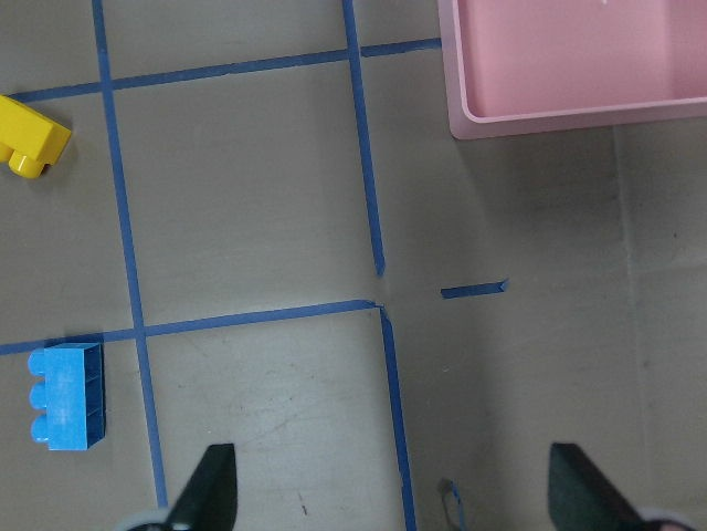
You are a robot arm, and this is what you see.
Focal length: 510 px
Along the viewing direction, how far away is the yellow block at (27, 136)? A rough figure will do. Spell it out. eighteen inches
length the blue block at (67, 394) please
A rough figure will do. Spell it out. four inches
